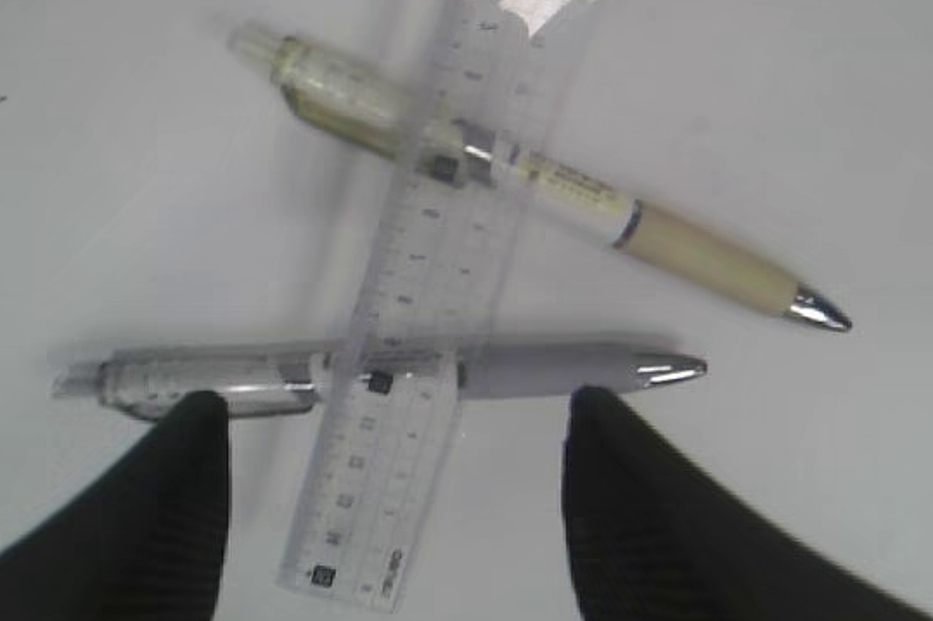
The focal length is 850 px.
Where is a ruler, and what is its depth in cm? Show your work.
Location: (511, 38)
Edge pixels: (377, 233), (504, 272)
Size in pixels = √((504 - 377)² + (272 - 233)²) = 133 px
Actual size ≈ 3.0 cm
Distance from the camera = focal length · actual size / size in pixels = 850 · 3.0 / 133 = 19.2 cm
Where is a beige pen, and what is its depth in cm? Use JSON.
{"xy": [331, 89], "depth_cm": 18.5}
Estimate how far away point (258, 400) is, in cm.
20.4
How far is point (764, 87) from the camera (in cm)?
18.1
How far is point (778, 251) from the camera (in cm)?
18.8
